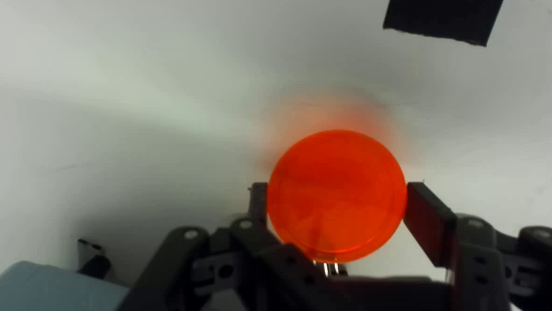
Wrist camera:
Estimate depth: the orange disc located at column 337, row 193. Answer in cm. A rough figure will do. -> Approximately 16 cm.
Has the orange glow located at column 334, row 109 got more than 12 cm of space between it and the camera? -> Yes.
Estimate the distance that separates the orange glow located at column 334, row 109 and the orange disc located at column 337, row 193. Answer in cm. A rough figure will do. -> Approximately 5 cm.
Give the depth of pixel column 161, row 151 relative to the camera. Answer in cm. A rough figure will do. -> Approximately 20 cm.
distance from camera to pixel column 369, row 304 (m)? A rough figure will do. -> Approximately 0.09 m.
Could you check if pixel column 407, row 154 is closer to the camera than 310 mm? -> Yes.
